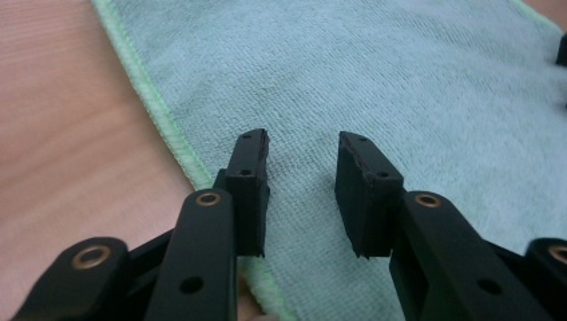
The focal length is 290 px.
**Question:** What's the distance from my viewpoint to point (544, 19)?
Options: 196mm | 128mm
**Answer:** 196mm

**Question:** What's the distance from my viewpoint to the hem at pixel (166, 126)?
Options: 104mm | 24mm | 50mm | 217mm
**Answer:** 104mm

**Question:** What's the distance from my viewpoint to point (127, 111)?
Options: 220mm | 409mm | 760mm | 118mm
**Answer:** 118mm

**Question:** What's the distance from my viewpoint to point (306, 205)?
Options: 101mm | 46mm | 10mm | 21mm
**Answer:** 101mm

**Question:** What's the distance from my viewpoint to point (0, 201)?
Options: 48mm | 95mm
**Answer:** 95mm

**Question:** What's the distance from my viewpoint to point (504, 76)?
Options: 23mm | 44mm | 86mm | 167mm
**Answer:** 167mm

